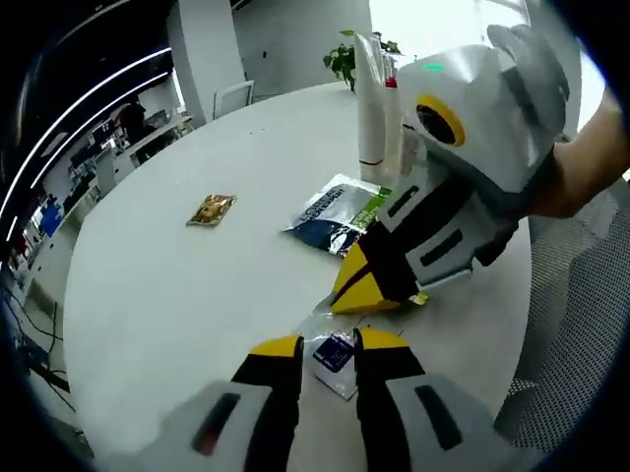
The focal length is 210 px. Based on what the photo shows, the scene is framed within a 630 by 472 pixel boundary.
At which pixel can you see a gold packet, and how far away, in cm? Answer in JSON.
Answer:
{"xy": [211, 209], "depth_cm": 26.3}

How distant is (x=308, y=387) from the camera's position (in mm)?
112

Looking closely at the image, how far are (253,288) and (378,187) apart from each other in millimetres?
180

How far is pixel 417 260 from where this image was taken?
0.10 metres

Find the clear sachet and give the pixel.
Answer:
(336, 351)

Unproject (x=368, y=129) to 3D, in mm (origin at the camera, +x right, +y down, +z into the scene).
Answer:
(53, -114, 199)

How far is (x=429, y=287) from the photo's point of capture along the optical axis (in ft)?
0.31

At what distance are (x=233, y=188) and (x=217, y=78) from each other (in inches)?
109.37

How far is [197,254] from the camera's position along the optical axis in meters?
0.21

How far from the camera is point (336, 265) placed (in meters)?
0.18

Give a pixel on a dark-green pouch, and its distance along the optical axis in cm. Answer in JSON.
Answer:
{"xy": [341, 207], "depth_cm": 22.3}

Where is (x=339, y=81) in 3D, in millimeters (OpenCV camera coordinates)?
(250, -1972, 2114)

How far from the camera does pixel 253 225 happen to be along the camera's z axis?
0.23 m

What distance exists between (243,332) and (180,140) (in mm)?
973

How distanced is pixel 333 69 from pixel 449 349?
3.626 feet

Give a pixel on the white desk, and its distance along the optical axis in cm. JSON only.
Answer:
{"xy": [177, 285], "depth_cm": 18.2}

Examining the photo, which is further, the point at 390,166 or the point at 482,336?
the point at 390,166

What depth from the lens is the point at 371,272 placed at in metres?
0.12

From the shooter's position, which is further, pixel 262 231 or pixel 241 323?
pixel 262 231

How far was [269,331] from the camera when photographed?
0.472 feet

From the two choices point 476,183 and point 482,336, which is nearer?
point 476,183
